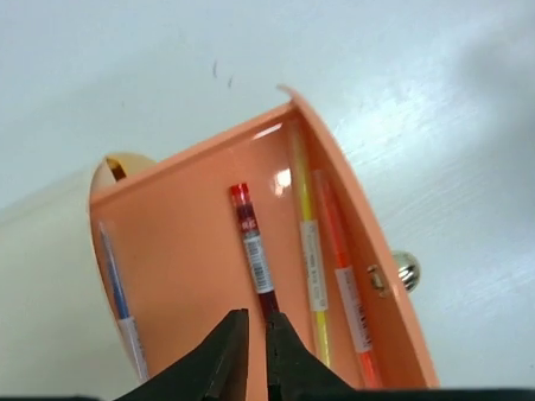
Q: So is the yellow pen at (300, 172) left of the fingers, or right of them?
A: Right.
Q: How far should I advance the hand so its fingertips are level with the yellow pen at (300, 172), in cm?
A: Approximately 10.5 cm.
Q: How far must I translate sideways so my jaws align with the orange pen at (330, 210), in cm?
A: Right 3.6 cm.
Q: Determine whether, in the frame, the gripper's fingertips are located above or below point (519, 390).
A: Above.
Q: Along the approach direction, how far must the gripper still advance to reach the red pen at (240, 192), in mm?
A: Approximately 97 mm.
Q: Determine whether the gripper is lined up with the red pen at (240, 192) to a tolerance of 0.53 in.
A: No.
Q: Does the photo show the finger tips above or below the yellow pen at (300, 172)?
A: Below.
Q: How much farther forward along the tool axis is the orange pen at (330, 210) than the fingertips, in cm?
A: Approximately 9.3 cm.
